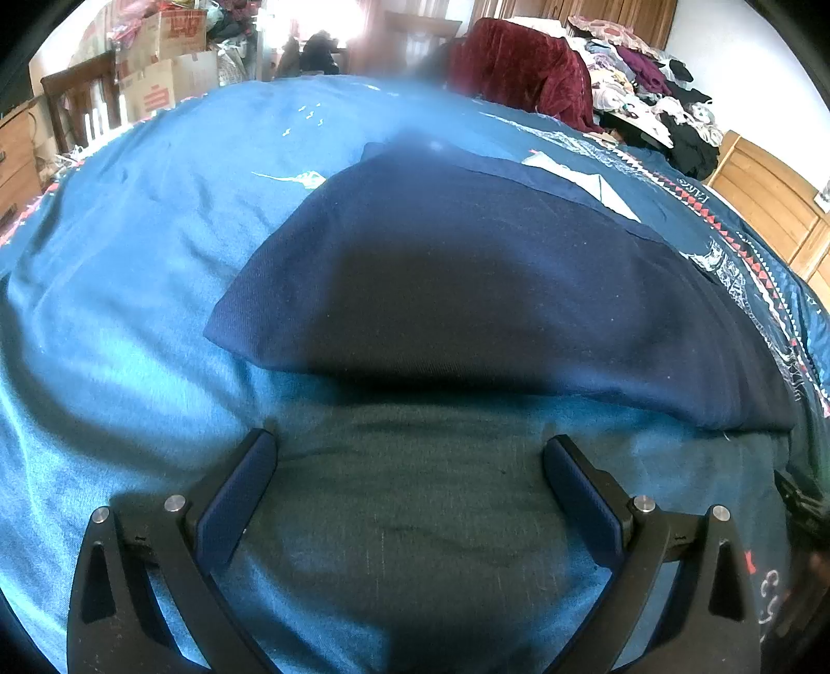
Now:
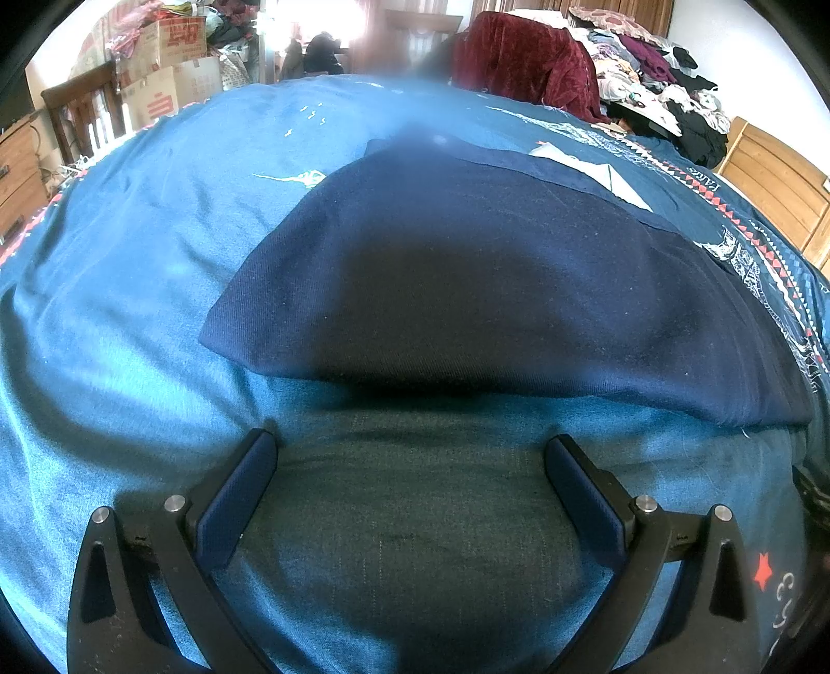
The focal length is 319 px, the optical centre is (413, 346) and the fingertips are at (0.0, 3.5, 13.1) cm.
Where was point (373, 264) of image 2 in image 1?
[374, 266]
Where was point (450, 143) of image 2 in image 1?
[445, 149]
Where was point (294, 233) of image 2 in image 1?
[298, 233]
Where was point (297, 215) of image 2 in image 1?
[300, 215]
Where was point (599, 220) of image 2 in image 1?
[588, 229]
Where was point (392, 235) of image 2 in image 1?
[391, 238]
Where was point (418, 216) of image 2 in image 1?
[415, 220]
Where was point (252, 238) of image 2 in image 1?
[253, 236]
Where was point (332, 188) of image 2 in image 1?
[333, 191]
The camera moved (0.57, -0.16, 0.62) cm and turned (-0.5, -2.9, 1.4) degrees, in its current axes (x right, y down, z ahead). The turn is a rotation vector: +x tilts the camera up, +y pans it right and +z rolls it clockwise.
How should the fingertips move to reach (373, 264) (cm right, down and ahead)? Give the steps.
In image 1: (374, 266)
Lens distortion: small
Without the rotation = (374, 266) rotated by (0.5, 2.9, -1.4) degrees = (388, 264)
Parallax in x = 388 − 373 = 15 px
Pixels from centre = 388 − 413 = -25 px
Depth = (focal length × move right − pixels from centre × move ahead) ÷ parallax = (319 × 0.57 − (-25) × 0.62) ÷ 15 = (181.83 − (-15.5)) ÷ 15 = 197.33 ÷ 15 = 13.2 cm
Right of the camera = (x − centre x) × depth ÷ focal length = (373 − 413) × 13.2 ÷ 319 = -1.7 cm
Down from the camera = (y − centre y) × depth ÷ focal length = (264 − 346) × 13.2 ÷ 319 = -3.4 cm
From the fingertips = (right, down, depth) − fingertips = (-1.7, -3.4, 13.2) − (0.0, 3.5, 13.1) = (-1.7, -6.9, 0.1) cm
Is that point where the fingertips would close? no
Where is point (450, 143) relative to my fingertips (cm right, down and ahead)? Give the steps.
In image 1: (445, 149)
Lens distortion: too large to triangulate
Estimated depth ≈ 26.3 cm
Right of the camera ≈ 3.5 cm
Down from the camera ≈ -19.8 cm
From the fingertips = (right, down, depth) − fingertips = (3.5, -19.8, 26.3) − (0.0, 3.5, 13.1) = (3.5, -23.3, 13.2) cm
Is that point where the fingertips would close? no
